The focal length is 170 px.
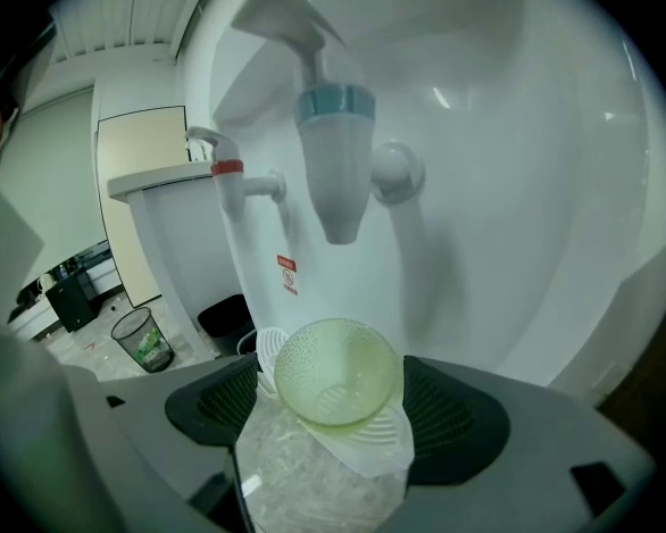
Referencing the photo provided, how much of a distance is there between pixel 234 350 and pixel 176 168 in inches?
25.09

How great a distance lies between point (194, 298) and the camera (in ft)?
1.827

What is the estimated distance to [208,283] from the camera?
59.2 cm

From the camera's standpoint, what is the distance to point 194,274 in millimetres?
539

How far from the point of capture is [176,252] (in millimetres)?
466

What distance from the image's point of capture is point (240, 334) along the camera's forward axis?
1.717ft

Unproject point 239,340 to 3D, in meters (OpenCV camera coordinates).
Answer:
(-0.324, 0.257, 0.518)

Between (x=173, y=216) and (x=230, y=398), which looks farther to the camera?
(x=173, y=216)

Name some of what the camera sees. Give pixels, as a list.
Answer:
- red-collared white tap [236,181]
- cup [335,369]
- white slotted drip tray [361,438]
- blue-collared white tap [335,153]

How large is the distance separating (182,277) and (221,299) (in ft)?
0.644

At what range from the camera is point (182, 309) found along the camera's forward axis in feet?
1.592

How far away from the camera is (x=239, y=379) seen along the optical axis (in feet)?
0.202

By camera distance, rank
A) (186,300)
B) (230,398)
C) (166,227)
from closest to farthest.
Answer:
(230,398), (166,227), (186,300)

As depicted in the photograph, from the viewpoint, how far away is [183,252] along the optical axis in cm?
48.7

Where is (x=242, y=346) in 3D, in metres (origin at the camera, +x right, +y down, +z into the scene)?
(-0.312, 0.276, 0.516)

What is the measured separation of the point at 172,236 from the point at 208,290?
0.257 meters

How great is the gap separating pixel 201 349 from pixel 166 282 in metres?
0.312
